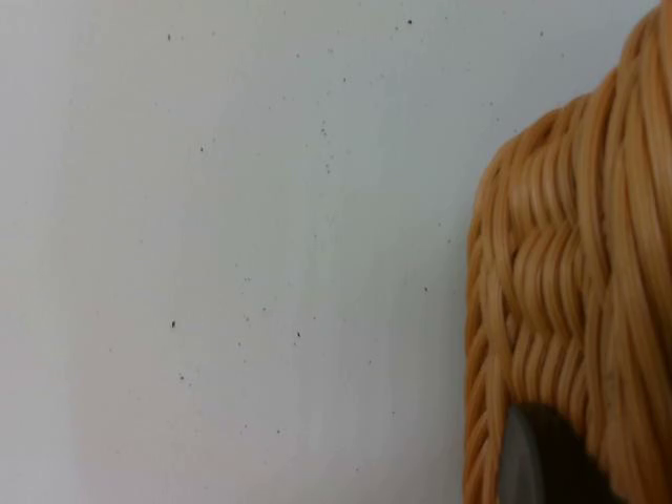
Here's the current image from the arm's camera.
Q: The spot at x=56, y=332 — depth?
[a] 6.0 inches [b] 3.0 inches [c] 1.5 inches
A: a
Q: The spot at x=106, y=223 — depth?
[a] 1.5 inches [b] 3.0 inches [c] 12.6 inches [d] 6.2 inches
A: d
Q: The spot at x=268, y=231 — depth?
[a] 6.9 inches [b] 10.1 inches
A: a
Q: The spot at x=154, y=300 — depth?
[a] 3.0 inches [b] 4.4 inches [c] 6.5 inches [d] 2.0 inches
A: c
